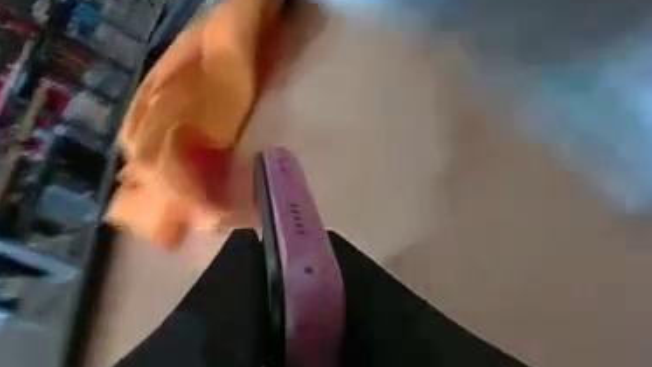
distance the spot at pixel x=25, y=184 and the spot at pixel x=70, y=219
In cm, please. Roughly 43.9 cm.
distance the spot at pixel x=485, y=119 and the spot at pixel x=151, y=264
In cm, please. Roughly 31.5 cm.
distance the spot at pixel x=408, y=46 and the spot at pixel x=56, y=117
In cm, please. Roughly 475.1 cm.
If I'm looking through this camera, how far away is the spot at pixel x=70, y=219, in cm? Roughly 418.3 cm.
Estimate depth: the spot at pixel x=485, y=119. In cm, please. Roughly 21.4 cm.
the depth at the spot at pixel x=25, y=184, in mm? Roughly 4064 mm.
